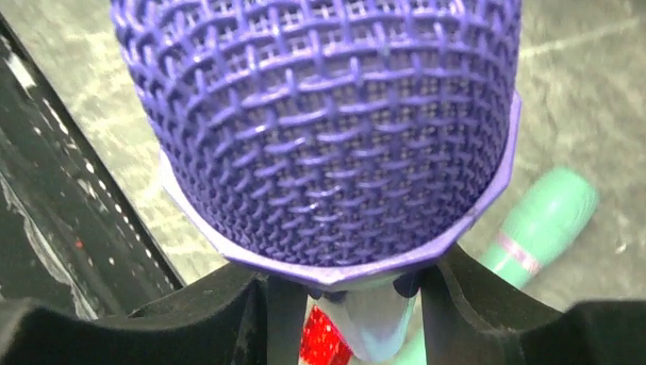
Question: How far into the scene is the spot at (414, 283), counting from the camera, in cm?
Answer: Approximately 11.5 cm.

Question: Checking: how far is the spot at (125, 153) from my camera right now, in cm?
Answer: Approximately 37.7 cm.

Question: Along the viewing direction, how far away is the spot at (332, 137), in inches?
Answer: Approximately 2.4 in.

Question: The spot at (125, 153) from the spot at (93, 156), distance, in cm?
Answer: Approximately 2.6 cm.

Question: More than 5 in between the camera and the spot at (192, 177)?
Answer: No.

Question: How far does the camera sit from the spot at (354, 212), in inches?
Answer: Approximately 2.7 in.

